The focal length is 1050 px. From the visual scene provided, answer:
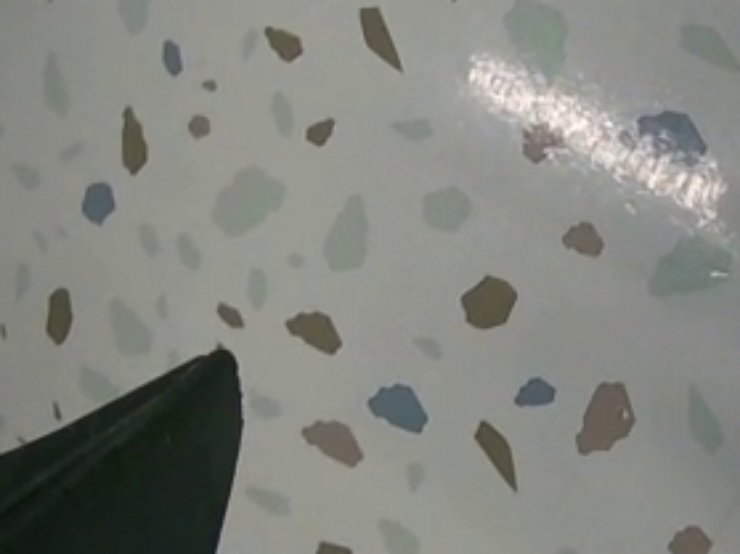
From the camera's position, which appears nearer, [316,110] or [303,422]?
[316,110]

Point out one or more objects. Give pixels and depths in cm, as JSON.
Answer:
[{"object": "table", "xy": [555, 1], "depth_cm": 22.4}]

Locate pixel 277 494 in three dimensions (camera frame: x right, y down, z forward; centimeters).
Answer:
(-2.6, 6.2, 30.9)

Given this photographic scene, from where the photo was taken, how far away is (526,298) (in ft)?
0.798

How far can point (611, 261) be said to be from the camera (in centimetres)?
22.7

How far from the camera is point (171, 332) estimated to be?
32.4 cm

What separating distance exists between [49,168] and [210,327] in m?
0.079

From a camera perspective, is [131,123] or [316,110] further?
[131,123]

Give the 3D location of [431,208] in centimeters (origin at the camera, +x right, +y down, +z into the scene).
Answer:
(1.5, -1.7, 25.6)

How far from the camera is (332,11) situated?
0.263 metres

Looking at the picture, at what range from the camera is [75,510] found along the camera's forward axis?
104mm

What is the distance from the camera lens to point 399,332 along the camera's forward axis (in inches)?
10.60

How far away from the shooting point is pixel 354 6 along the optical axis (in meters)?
0.259

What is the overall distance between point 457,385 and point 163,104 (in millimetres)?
119

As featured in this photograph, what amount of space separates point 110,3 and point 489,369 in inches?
6.13

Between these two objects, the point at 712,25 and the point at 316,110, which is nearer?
the point at 712,25

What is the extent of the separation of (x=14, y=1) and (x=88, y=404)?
12.8cm

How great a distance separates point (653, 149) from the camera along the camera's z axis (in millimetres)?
216
